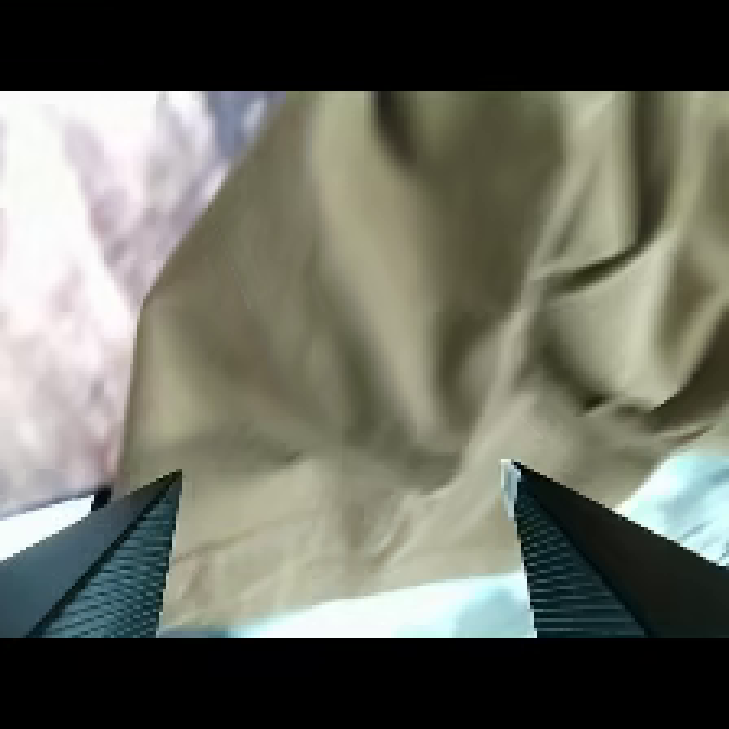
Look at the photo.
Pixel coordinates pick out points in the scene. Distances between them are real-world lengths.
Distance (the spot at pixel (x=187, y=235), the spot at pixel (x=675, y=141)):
19.4 cm
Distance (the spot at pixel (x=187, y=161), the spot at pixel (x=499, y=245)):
12.0 cm
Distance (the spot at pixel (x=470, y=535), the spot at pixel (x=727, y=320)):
16.0 cm
